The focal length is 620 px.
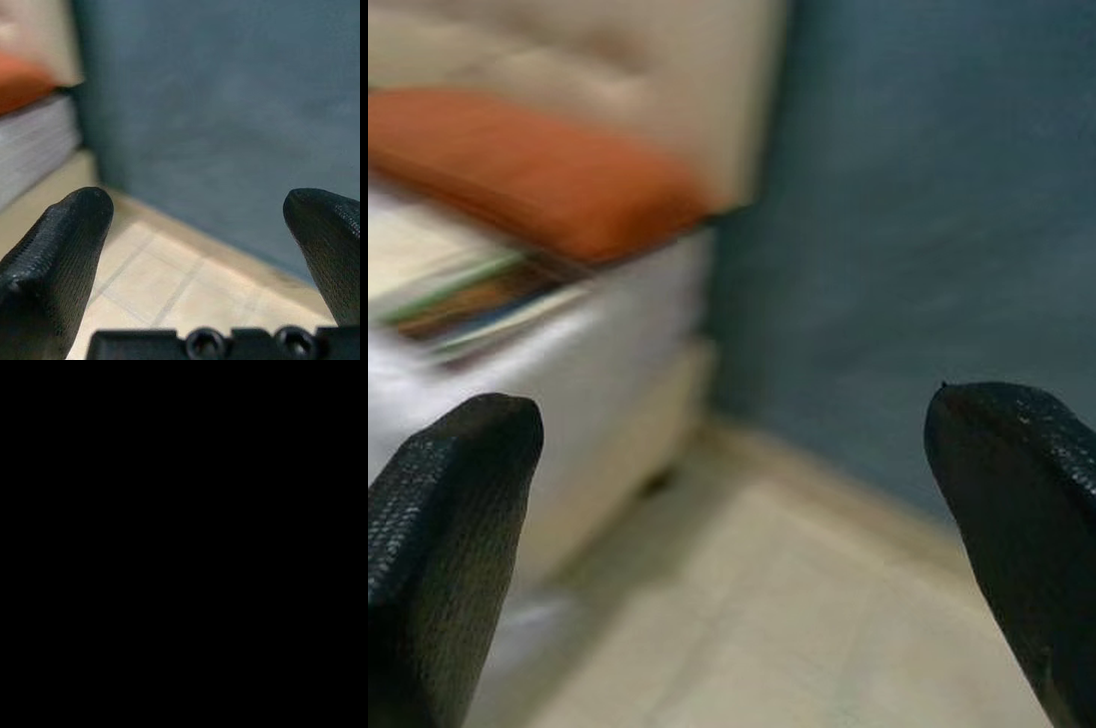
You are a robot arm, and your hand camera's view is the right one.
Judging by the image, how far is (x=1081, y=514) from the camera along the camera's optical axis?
0.220 feet

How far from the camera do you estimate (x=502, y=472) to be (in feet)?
0.267

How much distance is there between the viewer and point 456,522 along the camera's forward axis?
6.5 cm

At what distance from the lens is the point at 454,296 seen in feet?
1.999

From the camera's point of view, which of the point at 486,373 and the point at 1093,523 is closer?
the point at 1093,523

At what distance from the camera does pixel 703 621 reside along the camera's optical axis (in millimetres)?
882

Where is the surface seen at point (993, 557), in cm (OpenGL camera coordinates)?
(3.5, -2.6, -8.5)

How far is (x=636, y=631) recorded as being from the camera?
85.2cm

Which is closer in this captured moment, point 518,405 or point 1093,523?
point 1093,523

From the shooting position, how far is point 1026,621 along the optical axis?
0.254 feet

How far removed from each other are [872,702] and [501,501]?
2.963 feet

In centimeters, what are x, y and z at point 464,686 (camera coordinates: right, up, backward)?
(-3.2, -3.8, -7.1)

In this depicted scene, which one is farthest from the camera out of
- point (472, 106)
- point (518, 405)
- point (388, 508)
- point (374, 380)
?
point (472, 106)

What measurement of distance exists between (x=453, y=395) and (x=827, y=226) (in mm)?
534

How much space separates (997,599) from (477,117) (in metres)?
0.832

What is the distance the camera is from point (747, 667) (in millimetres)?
845

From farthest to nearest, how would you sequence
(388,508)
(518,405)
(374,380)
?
1. (374,380)
2. (518,405)
3. (388,508)

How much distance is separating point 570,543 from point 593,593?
0.511ft

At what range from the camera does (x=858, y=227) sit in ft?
2.700

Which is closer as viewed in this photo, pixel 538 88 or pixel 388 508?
pixel 388 508

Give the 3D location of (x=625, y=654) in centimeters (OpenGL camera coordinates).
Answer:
(-14.6, -39.5, -82.6)

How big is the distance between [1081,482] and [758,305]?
0.868m

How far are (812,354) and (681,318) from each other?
0.217m
